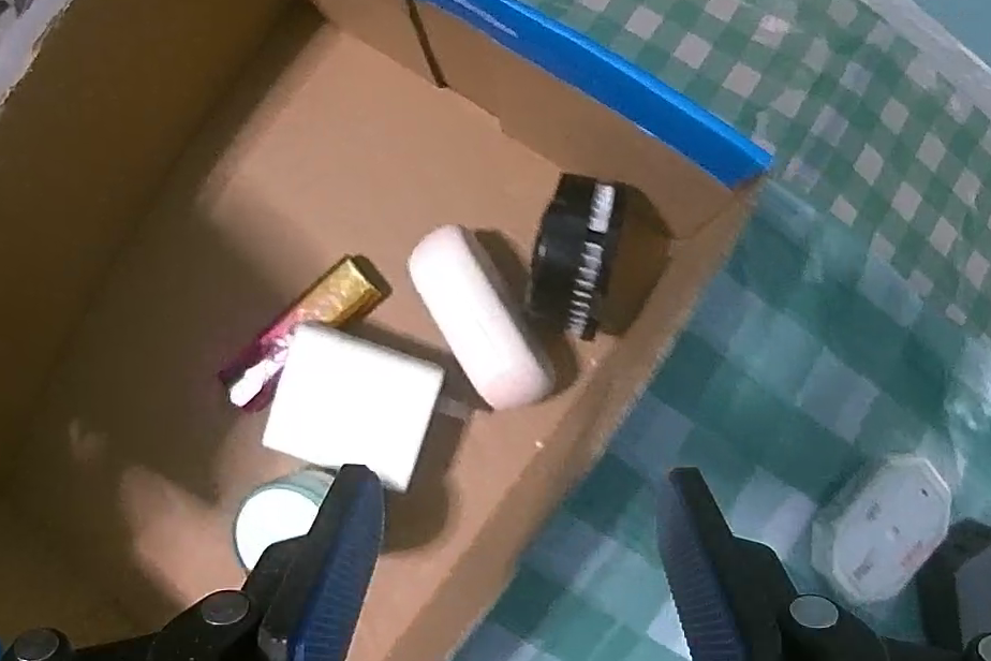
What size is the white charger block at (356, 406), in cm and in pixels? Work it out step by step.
True span ≈ 5.8 cm
Endpoints: (279, 383), (427, 428)
Apparent span = √((427 − 279)² + (428 − 383)²) = 155 px
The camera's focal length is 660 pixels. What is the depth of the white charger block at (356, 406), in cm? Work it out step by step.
Depth = focal length × true span ÷ apparent span = 660 × 5.8 ÷ 155 = 24.7 cm
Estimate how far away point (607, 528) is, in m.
0.268
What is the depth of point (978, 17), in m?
0.513
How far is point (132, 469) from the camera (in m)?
0.273
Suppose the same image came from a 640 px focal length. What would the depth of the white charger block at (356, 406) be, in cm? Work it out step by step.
Depth = focal length × true span ÷ apparent span = 640 × 5.8 ÷ 155 = 23.9 cm
